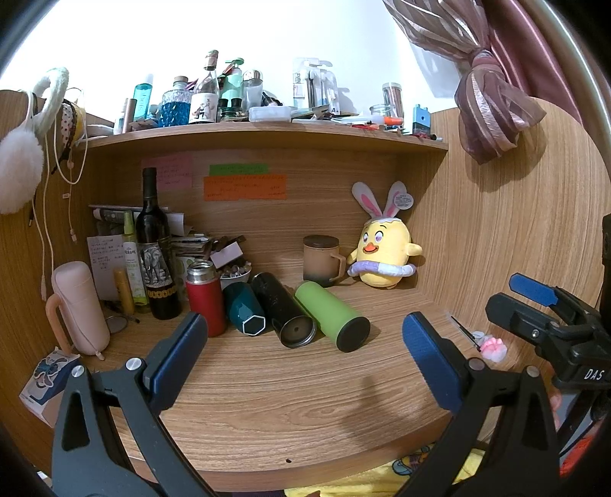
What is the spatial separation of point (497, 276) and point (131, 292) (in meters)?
0.728

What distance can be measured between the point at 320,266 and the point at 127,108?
55.6cm

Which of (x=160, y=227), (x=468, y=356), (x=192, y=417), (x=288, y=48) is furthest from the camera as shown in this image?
(x=288, y=48)

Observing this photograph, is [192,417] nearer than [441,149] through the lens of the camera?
Yes

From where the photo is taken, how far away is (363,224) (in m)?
0.664

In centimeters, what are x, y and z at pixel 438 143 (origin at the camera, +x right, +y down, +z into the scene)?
(28.6, -22.5, 40.5)

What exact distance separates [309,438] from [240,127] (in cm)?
43.6

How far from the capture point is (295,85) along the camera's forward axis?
47.4 centimetres

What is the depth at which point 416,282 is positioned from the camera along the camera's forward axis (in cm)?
57.0

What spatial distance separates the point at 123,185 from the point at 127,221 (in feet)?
0.665

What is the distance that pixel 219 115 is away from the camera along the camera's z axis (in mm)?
367

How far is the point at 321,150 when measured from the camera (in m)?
0.575

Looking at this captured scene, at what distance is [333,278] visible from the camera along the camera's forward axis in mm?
578

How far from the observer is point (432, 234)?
50.5 centimetres

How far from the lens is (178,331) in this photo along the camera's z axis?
0.086 m

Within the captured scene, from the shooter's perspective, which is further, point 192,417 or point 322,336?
point 322,336

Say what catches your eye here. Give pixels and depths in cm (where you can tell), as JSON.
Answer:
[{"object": "teal cup", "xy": [244, 314], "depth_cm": 37.4}, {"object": "black cup", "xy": [283, 314], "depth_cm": 36.4}, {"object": "red flask", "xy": [204, 297], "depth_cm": 34.9}, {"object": "pink handled bottle", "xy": [78, 306]}, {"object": "wooden desk", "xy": [267, 401], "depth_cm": 25.1}, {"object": "green cup", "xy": [331, 315], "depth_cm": 37.2}]

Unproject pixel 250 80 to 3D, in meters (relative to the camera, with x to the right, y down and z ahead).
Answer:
(-0.114, -0.352, 0.388)
